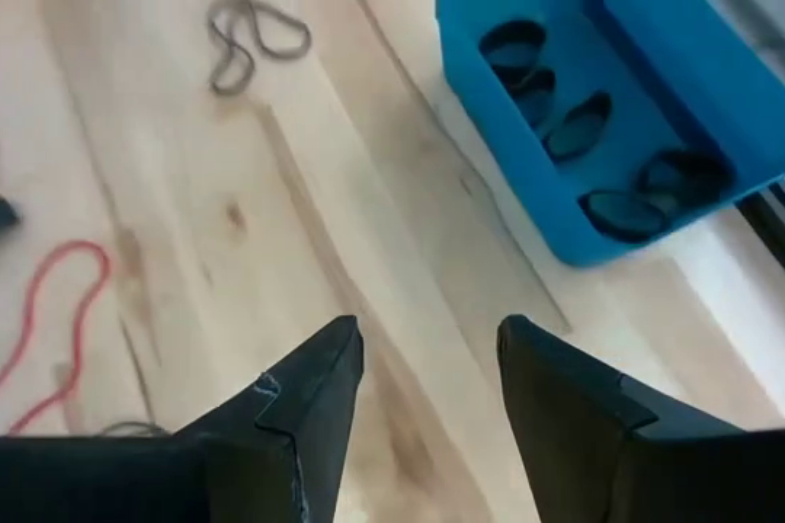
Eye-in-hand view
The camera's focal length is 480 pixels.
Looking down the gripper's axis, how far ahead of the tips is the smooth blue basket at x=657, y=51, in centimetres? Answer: 21.9 cm
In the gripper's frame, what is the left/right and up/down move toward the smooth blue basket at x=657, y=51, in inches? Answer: right 6.0 in, up 2.9 in
